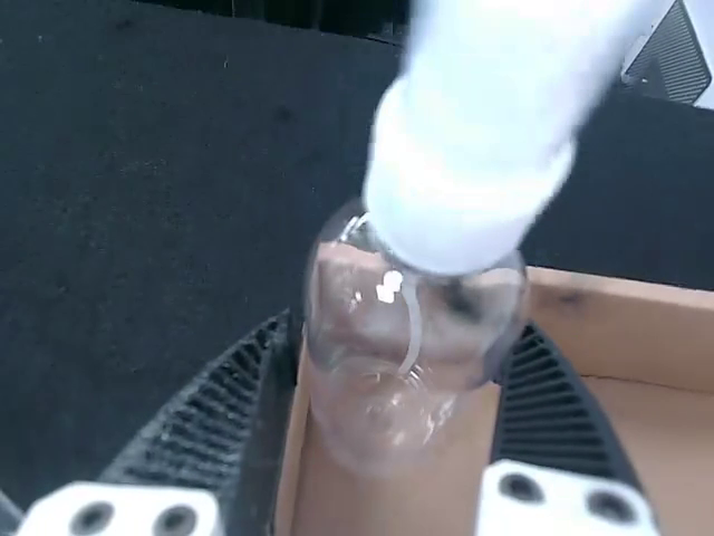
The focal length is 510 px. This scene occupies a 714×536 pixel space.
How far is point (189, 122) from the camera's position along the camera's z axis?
220 millimetres

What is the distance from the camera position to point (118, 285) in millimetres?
178

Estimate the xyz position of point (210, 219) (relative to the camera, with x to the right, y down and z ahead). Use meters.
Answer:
(-0.054, -0.016, 0.195)

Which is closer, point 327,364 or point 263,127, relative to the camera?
point 327,364

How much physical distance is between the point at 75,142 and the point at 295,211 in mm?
96

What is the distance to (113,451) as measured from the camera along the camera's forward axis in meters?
0.151

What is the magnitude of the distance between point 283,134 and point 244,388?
0.466ft

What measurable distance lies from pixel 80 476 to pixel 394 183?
0.435ft

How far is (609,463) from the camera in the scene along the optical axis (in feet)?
0.271

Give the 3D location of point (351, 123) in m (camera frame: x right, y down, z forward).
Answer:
(0.000, -0.062, 0.226)

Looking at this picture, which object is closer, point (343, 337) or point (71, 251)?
point (343, 337)

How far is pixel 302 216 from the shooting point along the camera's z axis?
0.654ft

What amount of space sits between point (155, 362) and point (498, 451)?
4.59 inches

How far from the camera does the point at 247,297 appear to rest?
0.180m

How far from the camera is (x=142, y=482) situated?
0.268ft

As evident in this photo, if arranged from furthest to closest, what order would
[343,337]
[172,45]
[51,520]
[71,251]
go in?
[172,45]
[71,251]
[343,337]
[51,520]

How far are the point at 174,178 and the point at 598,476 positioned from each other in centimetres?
17.8

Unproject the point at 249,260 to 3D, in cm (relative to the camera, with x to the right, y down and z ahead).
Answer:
(-3.8, 0.0, 18.7)

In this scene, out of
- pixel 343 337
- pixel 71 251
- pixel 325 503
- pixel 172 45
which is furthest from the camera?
pixel 172 45

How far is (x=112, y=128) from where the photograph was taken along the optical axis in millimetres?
214

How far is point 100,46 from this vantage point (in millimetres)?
239

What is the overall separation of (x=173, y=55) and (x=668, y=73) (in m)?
1.096
